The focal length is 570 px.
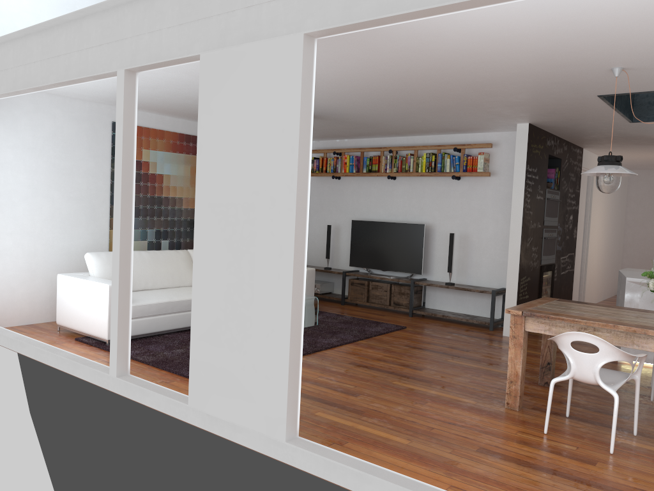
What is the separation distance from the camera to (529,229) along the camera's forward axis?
6.82 meters

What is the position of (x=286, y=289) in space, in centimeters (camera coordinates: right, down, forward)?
(-21, 23, 293)

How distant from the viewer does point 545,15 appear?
3113 mm

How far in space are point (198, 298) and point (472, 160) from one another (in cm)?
502

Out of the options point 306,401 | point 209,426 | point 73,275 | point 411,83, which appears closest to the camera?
point 209,426

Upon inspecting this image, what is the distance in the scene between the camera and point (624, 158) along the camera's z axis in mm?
9562

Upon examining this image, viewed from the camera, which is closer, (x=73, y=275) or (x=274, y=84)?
(x=274, y=84)

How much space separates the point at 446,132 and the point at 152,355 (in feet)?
15.4

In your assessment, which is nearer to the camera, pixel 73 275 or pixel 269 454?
pixel 269 454

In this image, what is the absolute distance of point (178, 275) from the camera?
21.6 feet

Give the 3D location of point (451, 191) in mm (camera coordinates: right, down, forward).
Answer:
(1696, -737, 7731)

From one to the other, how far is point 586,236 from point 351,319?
4518mm

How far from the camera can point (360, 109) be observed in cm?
616

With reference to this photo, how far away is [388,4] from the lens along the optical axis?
104 inches

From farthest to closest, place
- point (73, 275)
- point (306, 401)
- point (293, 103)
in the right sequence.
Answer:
1. point (73, 275)
2. point (306, 401)
3. point (293, 103)

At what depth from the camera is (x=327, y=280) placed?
357 inches

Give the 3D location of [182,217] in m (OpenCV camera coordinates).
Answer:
(-1.95, -0.38, 7.65)

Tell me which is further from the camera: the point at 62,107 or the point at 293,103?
the point at 62,107

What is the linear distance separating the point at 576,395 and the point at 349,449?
226 cm

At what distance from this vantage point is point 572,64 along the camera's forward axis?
4.05 metres

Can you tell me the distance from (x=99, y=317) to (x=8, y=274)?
4.48ft

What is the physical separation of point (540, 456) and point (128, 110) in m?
3.41

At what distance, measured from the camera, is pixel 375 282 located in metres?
8.15
